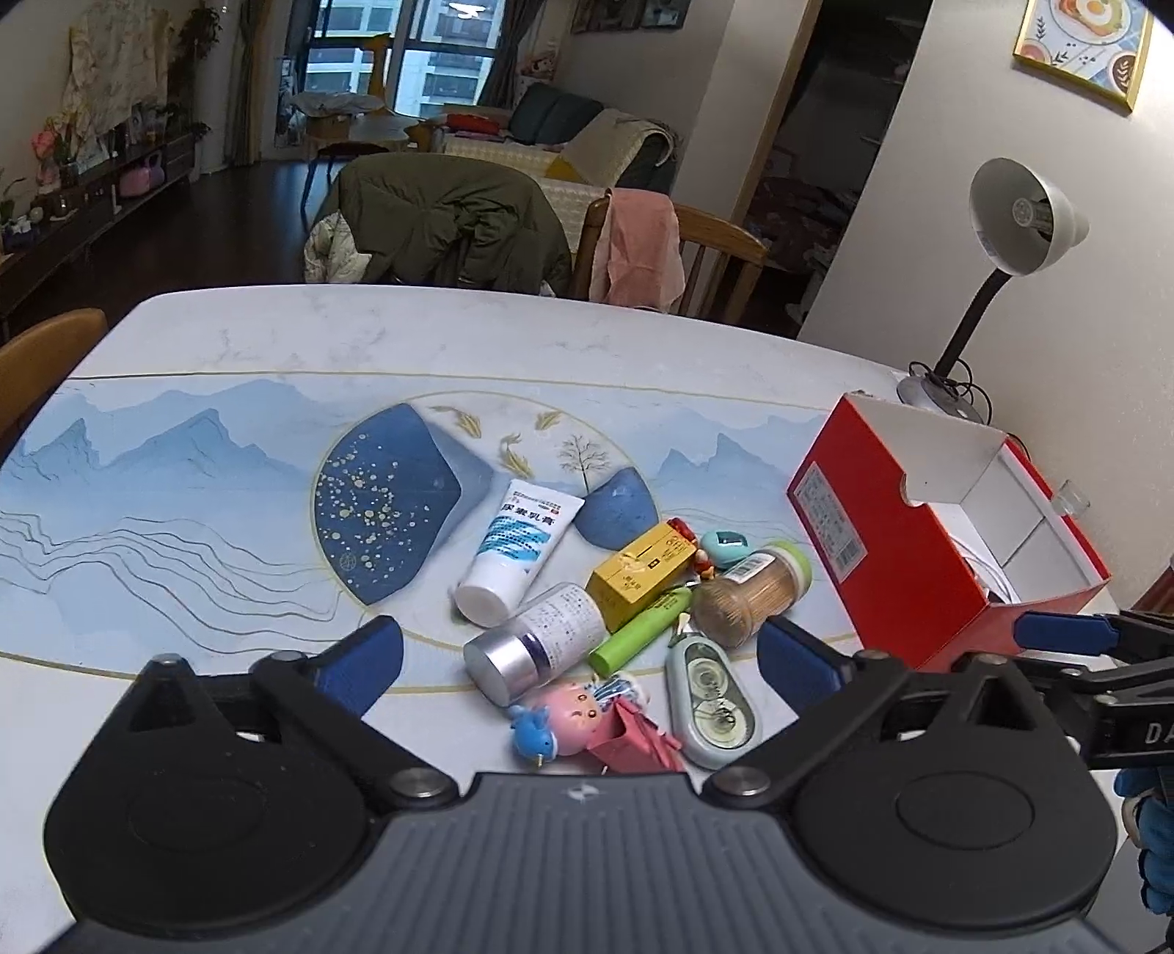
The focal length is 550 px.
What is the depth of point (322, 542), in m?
0.322
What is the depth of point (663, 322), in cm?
68.2
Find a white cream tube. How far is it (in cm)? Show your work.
Pixel: (532, 521)
Edges: (485, 534), (540, 568)
Apparent size = √((540 - 485)² + (568 - 534)²) = 65 px
Physical size ≈ 3.9 cm
Depth = focal length × physical size / apparent size = 550 × 3.9 / 65 = 33.0 cm
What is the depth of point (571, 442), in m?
0.452
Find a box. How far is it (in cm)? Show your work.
Pixel: (625, 584)
Edges: (622, 549), (657, 595)
Apparent size = √((657 - 622)² + (595 - 549)²) = 58 px
Physical size ≈ 3.5 cm
Depth = focal length × physical size / apparent size = 550 × 3.5 / 58 = 33.2 cm
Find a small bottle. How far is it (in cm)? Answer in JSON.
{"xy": [731, 607], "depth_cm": 31.8}
